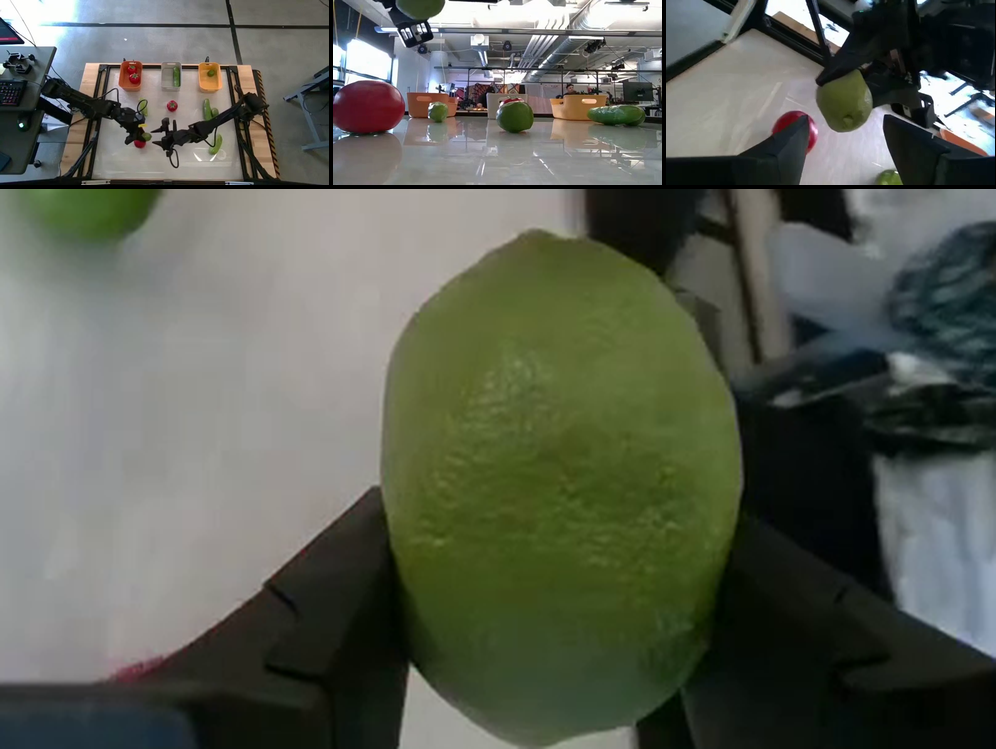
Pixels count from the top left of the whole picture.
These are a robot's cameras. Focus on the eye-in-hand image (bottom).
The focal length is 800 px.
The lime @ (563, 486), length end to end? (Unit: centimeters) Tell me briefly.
The object referred to as the lime @ (563, 486) is roughly 5.3 cm long.
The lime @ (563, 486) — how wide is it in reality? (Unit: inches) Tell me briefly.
Side to side, the width of the lime @ (563, 486) is about 1.4 in.
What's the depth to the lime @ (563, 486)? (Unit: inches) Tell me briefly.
From where the picture was taken, the lime @ (563, 486) is about 3.0 in away.
